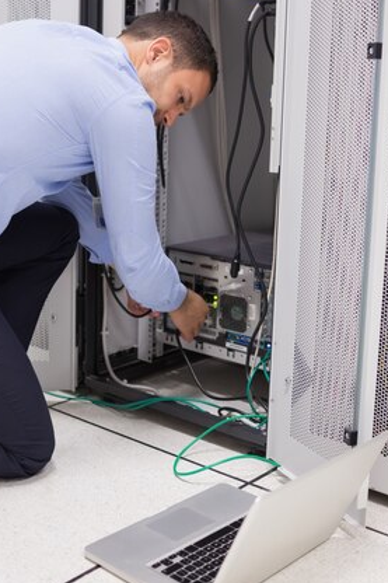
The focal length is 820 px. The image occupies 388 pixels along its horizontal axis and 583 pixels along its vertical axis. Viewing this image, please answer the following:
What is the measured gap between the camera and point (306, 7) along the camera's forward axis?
174cm

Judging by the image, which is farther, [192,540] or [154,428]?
[154,428]

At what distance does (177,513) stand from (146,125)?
32.3 inches

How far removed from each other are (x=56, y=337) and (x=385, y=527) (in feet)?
3.56

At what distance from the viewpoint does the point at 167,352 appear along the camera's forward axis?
2633 mm

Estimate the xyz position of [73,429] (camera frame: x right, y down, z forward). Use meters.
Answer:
(-0.32, 0.37, 2.21)

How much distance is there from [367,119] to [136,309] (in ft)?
3.36

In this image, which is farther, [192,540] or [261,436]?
[261,436]

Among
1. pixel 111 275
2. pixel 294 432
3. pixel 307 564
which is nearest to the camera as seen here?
pixel 307 564

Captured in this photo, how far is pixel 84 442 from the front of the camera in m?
2.13

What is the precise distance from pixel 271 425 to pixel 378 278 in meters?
0.55

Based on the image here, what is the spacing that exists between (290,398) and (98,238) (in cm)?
66

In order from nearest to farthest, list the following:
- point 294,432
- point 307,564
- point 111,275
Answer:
point 307,564, point 294,432, point 111,275

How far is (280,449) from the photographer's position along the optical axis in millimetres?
1990

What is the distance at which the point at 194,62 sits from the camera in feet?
5.99

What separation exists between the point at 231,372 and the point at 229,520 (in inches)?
40.0

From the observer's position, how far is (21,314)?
2.16 metres

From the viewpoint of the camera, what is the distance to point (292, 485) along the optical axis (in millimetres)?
1382

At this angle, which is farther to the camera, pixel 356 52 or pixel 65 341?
pixel 65 341

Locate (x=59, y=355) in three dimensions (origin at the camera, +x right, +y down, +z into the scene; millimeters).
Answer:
(-397, 188, 2412)

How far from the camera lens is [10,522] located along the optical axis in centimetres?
171

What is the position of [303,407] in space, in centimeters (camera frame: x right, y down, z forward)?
(25, 26, 190)

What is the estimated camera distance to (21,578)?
152 centimetres
